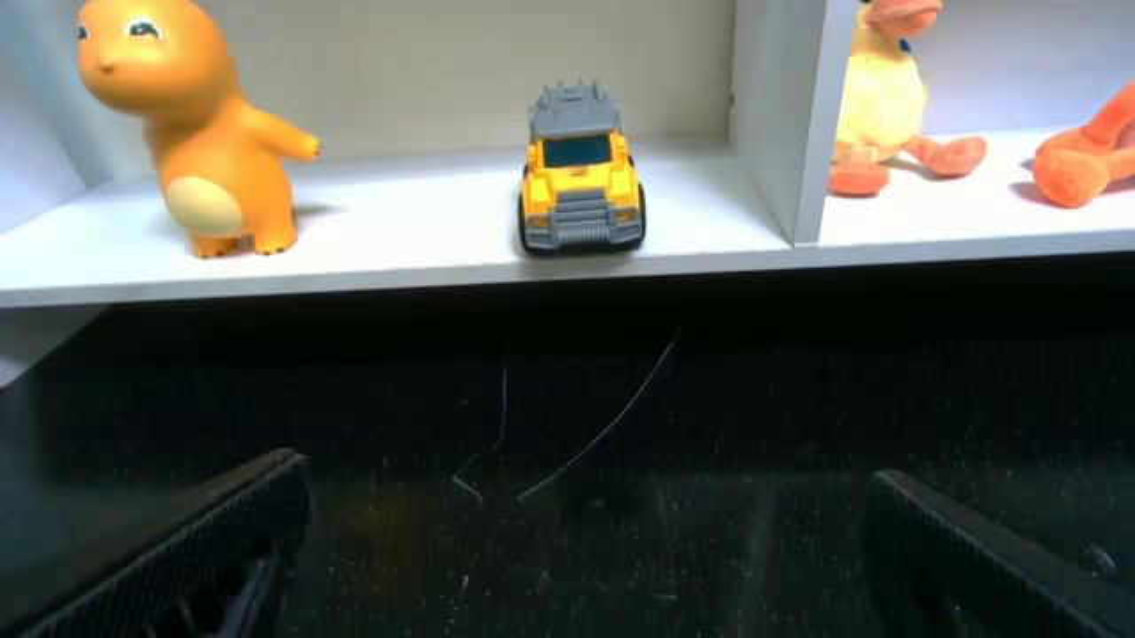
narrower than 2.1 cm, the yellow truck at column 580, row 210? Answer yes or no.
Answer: no
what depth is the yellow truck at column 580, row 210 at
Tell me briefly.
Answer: About 26.6 cm.
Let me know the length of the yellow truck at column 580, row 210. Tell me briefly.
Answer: Probably 8.3 cm.
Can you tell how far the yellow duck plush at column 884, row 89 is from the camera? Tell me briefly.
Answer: Looks like 32.0 cm.
